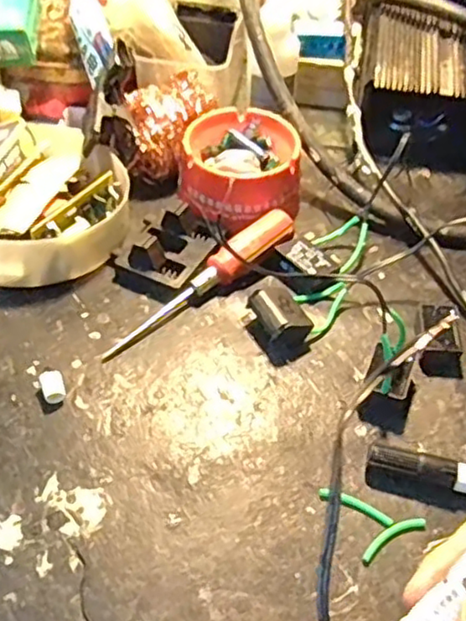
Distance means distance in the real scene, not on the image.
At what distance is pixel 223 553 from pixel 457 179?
1.143 ft

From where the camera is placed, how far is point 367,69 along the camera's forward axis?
49.8cm

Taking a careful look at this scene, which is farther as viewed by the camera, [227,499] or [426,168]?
[426,168]

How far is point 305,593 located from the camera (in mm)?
291

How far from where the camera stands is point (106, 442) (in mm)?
336

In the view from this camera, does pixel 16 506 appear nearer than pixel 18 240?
Yes

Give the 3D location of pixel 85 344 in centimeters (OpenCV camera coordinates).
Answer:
(-8.8, 2.1, 38.0)

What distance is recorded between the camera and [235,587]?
0.290 meters

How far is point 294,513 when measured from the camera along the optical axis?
1.039 feet

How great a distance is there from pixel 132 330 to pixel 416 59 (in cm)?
29.9

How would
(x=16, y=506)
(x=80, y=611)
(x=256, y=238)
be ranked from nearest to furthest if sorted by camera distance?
(x=80, y=611) → (x=16, y=506) → (x=256, y=238)

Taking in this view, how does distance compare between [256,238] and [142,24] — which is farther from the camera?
[142,24]

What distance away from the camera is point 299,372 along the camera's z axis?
14.81 inches

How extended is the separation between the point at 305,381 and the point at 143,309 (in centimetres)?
11.1

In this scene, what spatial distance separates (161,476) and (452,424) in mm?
165

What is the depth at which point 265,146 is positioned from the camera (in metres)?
0.470

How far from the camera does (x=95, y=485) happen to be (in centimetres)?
31.9

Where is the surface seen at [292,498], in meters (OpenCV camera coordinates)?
(0.031, 0.097, 0.322)

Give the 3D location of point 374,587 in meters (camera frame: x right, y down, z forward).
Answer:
(0.068, 0.133, 0.295)

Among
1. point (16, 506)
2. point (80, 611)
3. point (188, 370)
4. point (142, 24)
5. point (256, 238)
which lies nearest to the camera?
point (80, 611)

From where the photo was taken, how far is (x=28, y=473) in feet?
1.055

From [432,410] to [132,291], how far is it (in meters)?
0.198

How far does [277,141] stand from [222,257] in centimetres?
10.9
